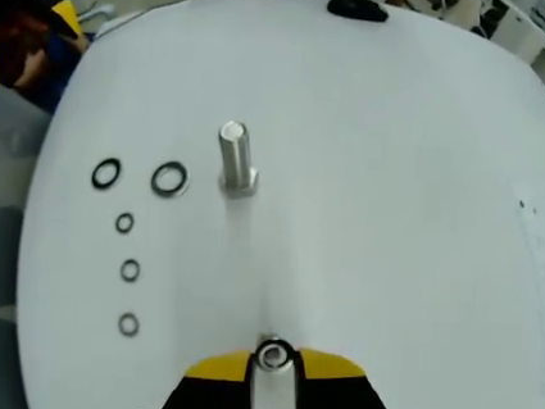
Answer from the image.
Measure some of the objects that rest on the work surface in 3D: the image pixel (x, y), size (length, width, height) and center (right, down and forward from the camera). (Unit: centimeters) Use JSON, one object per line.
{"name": "silver metal bolt", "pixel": [239, 178], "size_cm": [3.1, 2.0, 6.6], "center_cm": [-2.7, -2.9, 19.4]}

